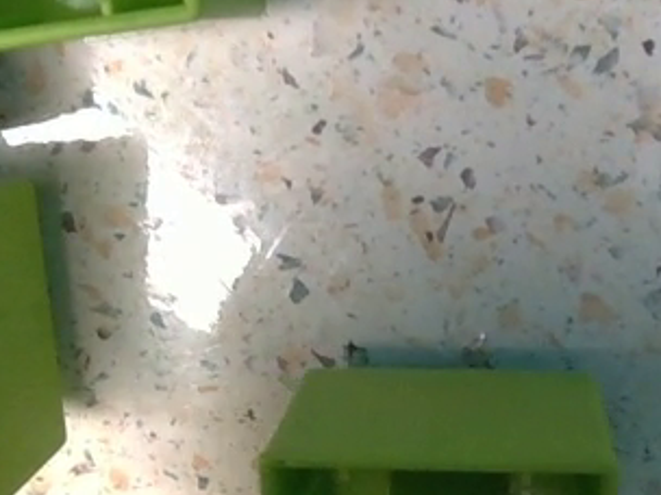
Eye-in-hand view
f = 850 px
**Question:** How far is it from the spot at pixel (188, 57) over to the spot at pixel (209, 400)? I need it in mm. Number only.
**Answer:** 40

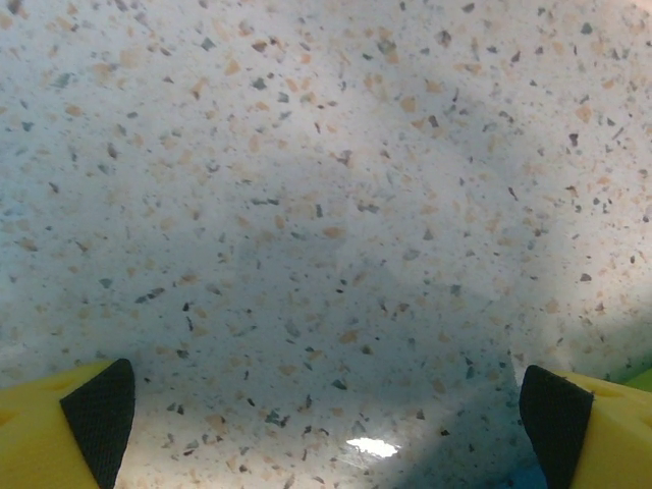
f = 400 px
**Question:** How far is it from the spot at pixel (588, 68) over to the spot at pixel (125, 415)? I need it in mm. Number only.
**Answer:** 138

